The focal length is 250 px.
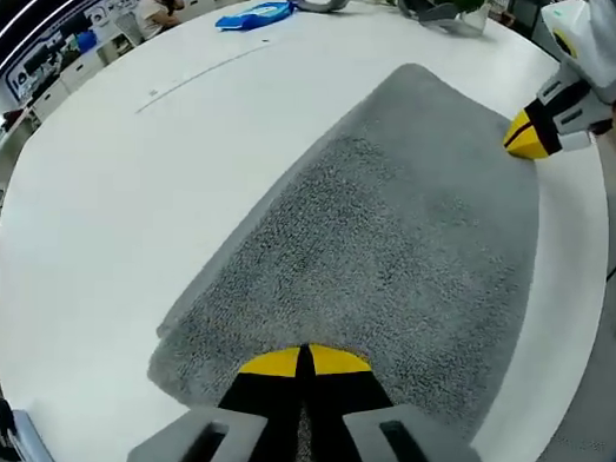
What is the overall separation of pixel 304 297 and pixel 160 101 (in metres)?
0.318

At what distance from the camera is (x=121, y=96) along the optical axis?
0.306 metres

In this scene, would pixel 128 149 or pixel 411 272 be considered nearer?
pixel 411 272

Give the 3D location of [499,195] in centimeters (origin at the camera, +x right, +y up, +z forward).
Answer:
(14.8, 2.8, 15.0)

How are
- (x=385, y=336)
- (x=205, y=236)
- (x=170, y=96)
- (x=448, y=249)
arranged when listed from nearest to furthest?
(x=385, y=336), (x=448, y=249), (x=205, y=236), (x=170, y=96)

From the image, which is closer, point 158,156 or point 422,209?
point 422,209

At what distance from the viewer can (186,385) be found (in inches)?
3.94

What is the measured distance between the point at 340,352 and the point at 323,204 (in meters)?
0.084

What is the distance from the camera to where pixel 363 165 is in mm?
159

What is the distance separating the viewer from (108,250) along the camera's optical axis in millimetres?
161

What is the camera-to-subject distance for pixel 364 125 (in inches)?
6.96

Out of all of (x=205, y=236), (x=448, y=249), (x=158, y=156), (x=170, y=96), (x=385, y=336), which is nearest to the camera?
(x=385, y=336)

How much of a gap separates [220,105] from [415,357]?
0.278 meters

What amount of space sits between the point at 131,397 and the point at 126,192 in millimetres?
176

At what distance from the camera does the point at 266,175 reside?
0.180m

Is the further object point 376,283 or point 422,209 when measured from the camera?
point 422,209

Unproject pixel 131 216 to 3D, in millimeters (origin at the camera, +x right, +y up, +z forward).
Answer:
(-151, 13, 174)

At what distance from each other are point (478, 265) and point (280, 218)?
123mm

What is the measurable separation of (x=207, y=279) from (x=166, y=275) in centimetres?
4.4

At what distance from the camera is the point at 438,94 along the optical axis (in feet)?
0.648

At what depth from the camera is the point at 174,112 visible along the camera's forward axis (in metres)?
0.241

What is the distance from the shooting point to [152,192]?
0.601ft

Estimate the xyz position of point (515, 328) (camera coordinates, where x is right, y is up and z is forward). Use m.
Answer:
(0.122, -0.057, 0.101)
